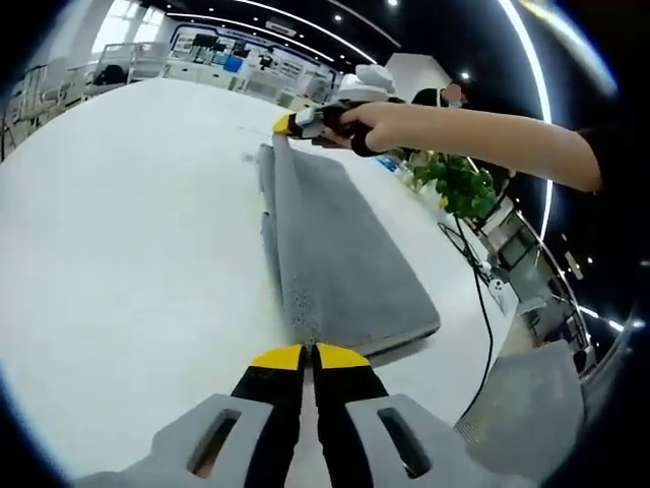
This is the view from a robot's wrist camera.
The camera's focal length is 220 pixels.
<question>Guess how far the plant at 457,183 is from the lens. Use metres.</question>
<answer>0.660 metres from the camera.</answer>
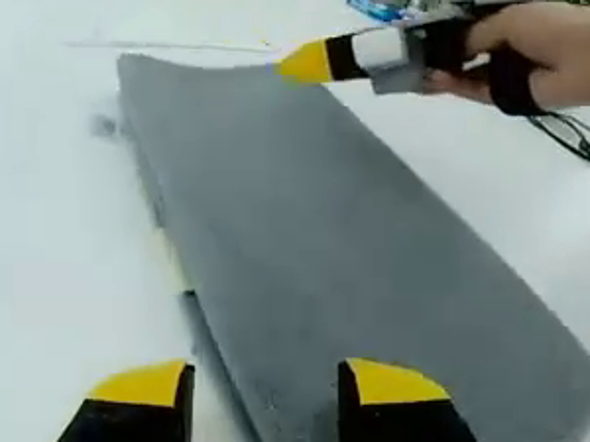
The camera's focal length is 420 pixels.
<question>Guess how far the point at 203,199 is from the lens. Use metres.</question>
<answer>0.224 metres from the camera.</answer>
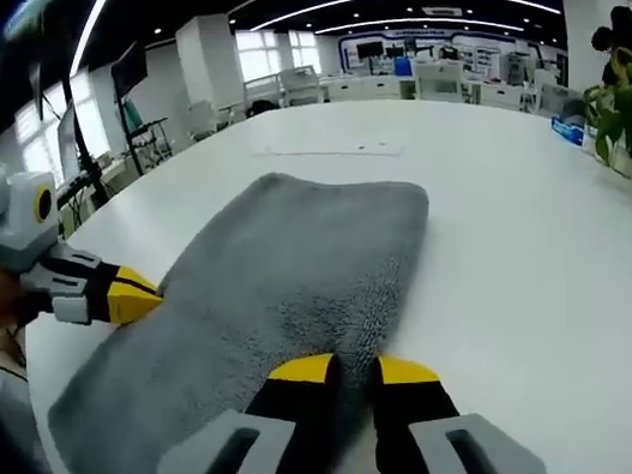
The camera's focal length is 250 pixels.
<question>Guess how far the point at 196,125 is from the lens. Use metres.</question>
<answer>3.065 metres from the camera.</answer>
